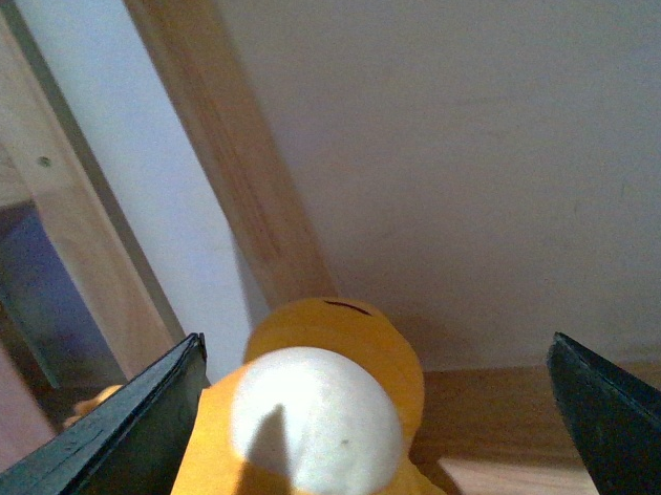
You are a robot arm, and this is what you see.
- How far is the surface at (226, 187) away from the surface at (614, 381) in cm? No need to be exact. Write numbers in words.
- twenty-eight centimetres
- Range to the surface at (545, 172) in cm? No need to be exact. Write numbers in words.
- twenty-six centimetres
- Quick one: depth of the surface at (67, 231) in cm? No need to be exact. Write numbers in words.
- fifty-one centimetres
- From this vantage point, how far off is the surface at (301, 216) in cm? No need to be exact. Write numbers in words.
- thirty-six centimetres
- Please report the distance between the lens and the surface at (614, 381). (Unit: cm) No need to be exact. Write numbers in words.
- eight centimetres
- the depth at the surface at (226, 187) in cm? No need to be exact. Write numbers in words.
- thirty-two centimetres
